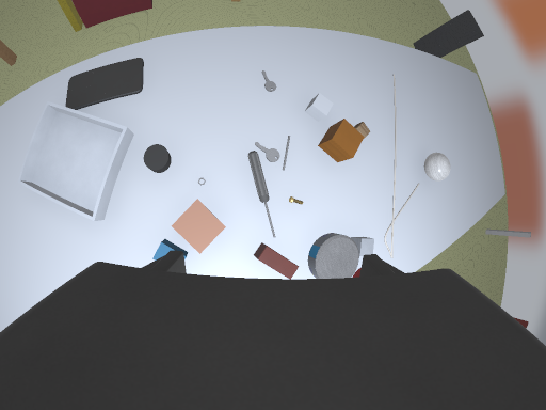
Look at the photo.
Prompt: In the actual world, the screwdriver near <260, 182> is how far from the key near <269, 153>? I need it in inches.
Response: 2.0 inches.

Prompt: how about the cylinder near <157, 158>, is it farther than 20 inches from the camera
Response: No.

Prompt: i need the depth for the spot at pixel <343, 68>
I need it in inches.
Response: 15.7 inches.

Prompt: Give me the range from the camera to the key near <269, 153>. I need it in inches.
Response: 13.7 inches.

